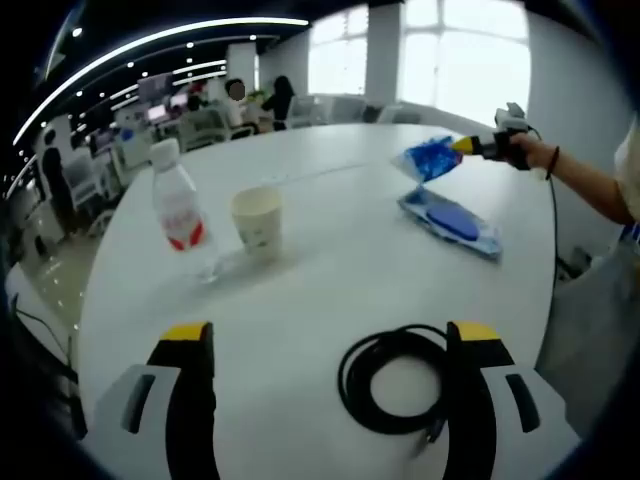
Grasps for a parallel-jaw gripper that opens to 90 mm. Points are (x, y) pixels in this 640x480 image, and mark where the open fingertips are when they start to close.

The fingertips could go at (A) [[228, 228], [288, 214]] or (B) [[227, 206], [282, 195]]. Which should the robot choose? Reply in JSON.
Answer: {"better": "A", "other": "misses"}

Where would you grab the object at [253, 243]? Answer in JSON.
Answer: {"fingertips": [[227, 229], [290, 215]]}

